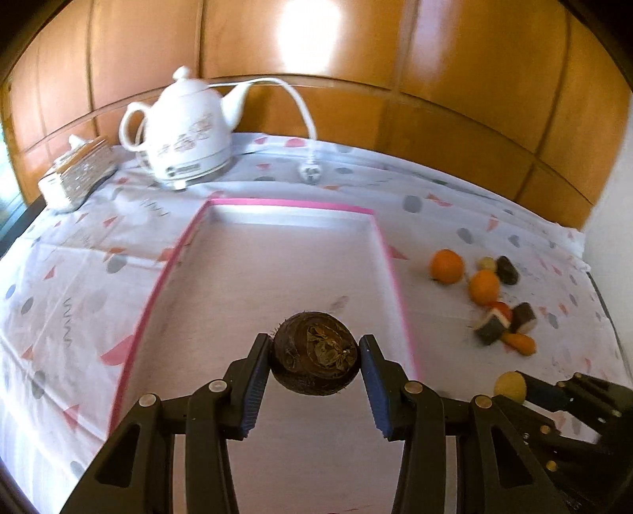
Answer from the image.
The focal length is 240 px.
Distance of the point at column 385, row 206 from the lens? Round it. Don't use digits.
thirty-two centimetres

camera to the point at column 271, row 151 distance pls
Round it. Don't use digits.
forty-one centimetres

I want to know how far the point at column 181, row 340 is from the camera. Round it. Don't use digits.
sixteen centimetres

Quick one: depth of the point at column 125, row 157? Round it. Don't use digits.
forty centimetres

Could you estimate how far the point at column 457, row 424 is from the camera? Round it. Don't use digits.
six centimetres

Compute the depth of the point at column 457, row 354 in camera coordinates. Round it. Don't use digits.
eighteen centimetres

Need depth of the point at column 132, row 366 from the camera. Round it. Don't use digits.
twelve centimetres

